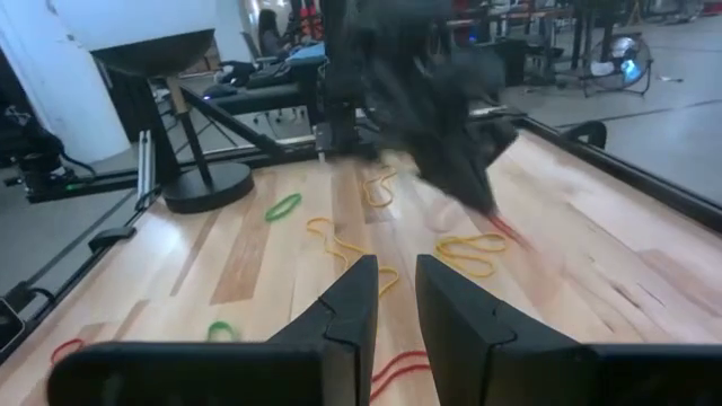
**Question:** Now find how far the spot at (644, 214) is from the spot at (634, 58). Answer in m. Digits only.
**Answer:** 4.226

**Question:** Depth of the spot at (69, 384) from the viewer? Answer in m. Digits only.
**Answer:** 0.037

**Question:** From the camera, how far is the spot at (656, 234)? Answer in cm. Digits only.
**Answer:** 39.0

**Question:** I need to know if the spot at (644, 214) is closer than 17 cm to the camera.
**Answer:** no

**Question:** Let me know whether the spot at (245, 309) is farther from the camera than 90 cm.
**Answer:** no

